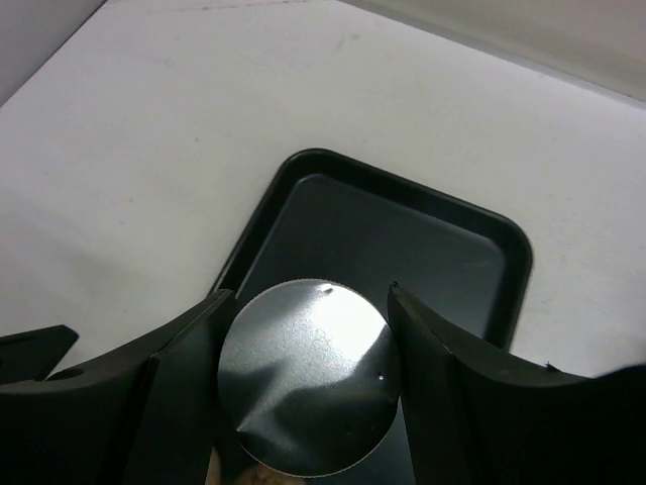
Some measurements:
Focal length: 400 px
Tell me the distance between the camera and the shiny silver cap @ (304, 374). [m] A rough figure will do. 0.11 metres
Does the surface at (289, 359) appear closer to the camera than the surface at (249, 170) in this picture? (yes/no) yes
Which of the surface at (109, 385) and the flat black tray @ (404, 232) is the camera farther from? the flat black tray @ (404, 232)
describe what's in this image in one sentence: A black gripper holds a round, shiny silver object over a black tray with rounded corners on a white surface.
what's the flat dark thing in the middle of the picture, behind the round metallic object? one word Tray
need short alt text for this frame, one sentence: Wrist-camera view of black gripper fingers holding a shiny round object above a dark tray.
